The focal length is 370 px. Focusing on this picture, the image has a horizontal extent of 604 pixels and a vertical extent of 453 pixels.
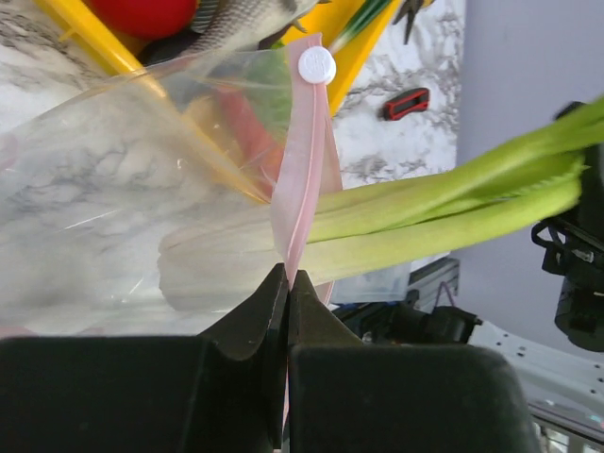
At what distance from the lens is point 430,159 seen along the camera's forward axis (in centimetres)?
72.0

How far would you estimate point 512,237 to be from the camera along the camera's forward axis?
789mm

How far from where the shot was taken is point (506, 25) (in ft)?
2.410

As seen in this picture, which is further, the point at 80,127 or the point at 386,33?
the point at 386,33

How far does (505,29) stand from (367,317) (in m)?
0.639

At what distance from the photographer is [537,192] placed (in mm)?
190

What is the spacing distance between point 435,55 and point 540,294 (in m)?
0.533

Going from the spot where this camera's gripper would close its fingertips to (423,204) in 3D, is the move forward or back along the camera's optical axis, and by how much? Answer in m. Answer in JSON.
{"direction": "forward", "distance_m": 0.025}

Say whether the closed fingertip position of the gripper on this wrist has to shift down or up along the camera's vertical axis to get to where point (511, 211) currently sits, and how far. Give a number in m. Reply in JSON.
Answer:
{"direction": "up", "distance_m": 0.028}

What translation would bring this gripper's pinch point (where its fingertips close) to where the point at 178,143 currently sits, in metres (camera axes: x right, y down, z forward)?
(-0.090, -0.085, 0.132)

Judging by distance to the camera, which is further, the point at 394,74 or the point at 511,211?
the point at 394,74

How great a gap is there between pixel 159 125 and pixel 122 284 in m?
0.129

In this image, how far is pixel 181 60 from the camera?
10.23 inches

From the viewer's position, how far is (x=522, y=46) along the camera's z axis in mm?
722

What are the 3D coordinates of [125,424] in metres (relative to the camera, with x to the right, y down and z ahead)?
(-0.015, 0.016, 0.030)

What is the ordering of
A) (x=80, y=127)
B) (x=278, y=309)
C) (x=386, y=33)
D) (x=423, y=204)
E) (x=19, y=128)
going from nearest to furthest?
(x=278, y=309)
(x=423, y=204)
(x=19, y=128)
(x=80, y=127)
(x=386, y=33)

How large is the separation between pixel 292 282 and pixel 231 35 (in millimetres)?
215

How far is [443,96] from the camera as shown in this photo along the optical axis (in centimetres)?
72.4

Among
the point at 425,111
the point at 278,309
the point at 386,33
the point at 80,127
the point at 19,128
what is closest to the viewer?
the point at 278,309

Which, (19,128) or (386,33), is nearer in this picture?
(19,128)

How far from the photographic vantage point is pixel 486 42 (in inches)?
29.92

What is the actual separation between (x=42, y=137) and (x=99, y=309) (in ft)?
0.437

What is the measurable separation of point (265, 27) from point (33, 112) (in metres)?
0.172

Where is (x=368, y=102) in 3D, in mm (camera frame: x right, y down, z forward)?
(94, -188, 540)

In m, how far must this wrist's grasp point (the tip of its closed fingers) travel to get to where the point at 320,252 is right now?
0.033

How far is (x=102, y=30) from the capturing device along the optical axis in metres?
0.219

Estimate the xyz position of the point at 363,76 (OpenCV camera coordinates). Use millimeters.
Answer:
(84, -219, 524)
